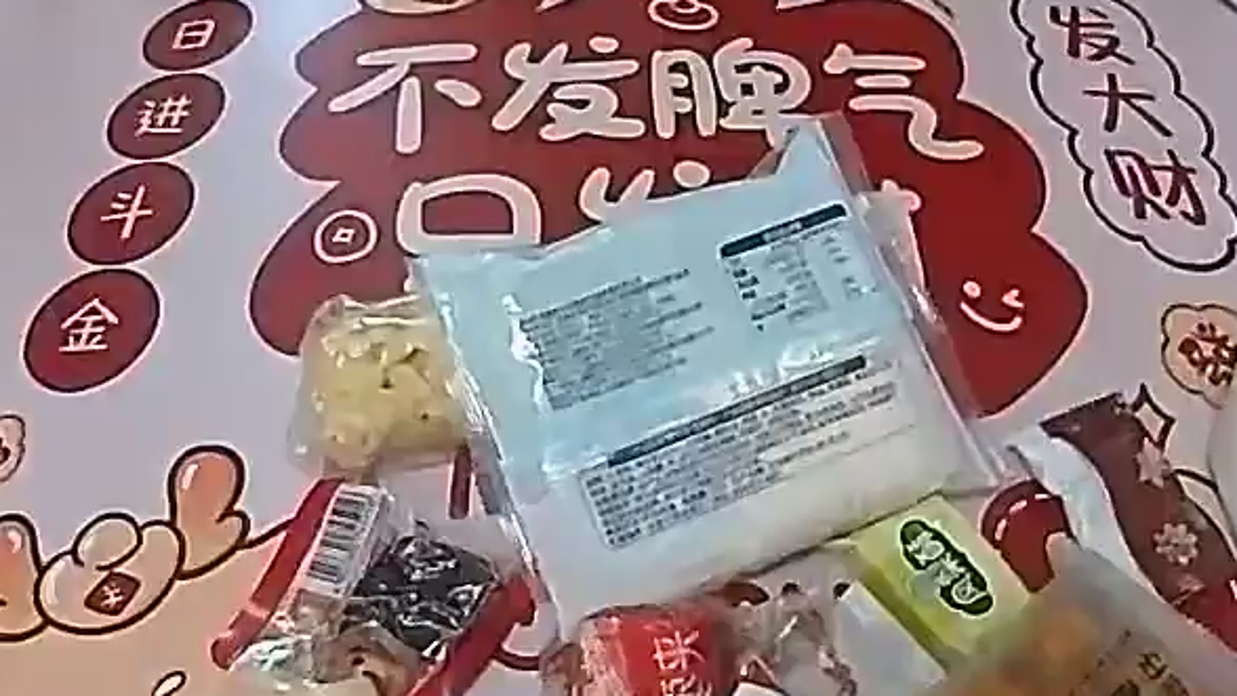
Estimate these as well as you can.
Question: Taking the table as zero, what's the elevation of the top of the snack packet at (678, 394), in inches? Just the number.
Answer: 3.1

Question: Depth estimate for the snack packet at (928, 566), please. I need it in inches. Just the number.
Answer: 15.1

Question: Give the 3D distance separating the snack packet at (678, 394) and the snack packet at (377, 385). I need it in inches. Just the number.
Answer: 4.0

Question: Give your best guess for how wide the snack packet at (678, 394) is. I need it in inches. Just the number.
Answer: 5.5

